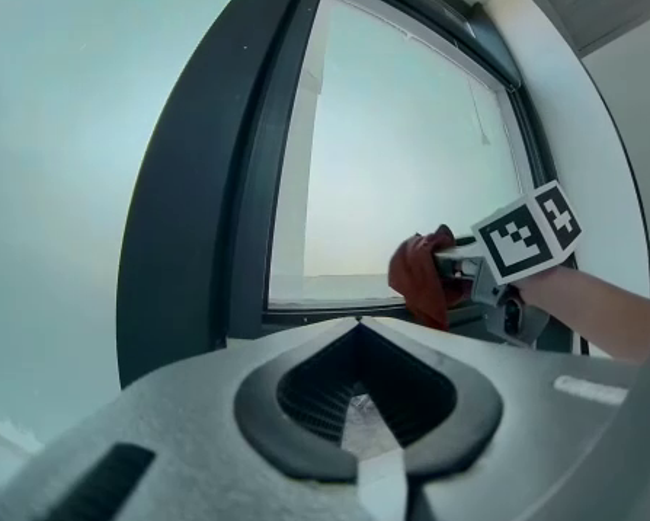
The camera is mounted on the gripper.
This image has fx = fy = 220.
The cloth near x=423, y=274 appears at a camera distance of twenty-five centimetres.
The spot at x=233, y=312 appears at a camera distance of twenty centimetres.
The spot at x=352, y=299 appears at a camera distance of thirty-three centimetres.
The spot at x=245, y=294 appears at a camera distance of twenty centimetres.
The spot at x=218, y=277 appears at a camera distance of eighteen centimetres.
